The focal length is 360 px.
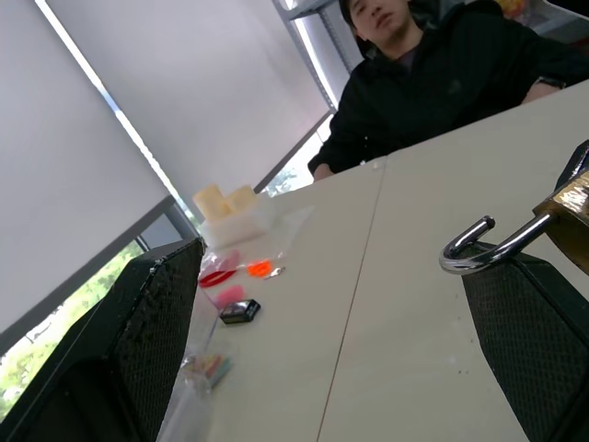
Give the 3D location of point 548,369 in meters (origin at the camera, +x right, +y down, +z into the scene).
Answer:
(0.046, 0.027, 0.066)

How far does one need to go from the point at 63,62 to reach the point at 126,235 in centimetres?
40.9

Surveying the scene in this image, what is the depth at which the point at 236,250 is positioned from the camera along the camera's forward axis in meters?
0.623

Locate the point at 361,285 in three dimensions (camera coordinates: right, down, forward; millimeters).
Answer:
(68, 67, 378)

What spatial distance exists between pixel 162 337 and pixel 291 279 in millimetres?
394

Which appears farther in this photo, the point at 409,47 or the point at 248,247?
the point at 409,47

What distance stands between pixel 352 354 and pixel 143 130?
81.1 centimetres

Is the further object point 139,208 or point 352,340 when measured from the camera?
point 139,208

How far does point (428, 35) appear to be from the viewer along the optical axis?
90.1 centimetres

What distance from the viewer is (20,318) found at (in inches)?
22.58

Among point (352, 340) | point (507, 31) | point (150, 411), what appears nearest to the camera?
point (150, 411)

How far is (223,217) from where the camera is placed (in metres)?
0.656

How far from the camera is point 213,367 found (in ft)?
1.116

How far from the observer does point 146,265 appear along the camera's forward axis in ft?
0.244

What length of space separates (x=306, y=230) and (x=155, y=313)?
50.9cm

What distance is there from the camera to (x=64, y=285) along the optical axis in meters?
0.650

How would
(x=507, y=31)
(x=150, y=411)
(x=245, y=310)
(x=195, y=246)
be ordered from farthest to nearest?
(x=507, y=31)
(x=245, y=310)
(x=195, y=246)
(x=150, y=411)

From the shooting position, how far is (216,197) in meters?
0.670

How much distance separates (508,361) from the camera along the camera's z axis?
78 mm

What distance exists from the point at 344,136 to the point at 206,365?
2.690 feet

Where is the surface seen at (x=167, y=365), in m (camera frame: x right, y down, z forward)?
(-0.027, 0.030, 0.075)

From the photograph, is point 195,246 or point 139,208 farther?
point 139,208

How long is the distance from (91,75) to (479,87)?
907 mm
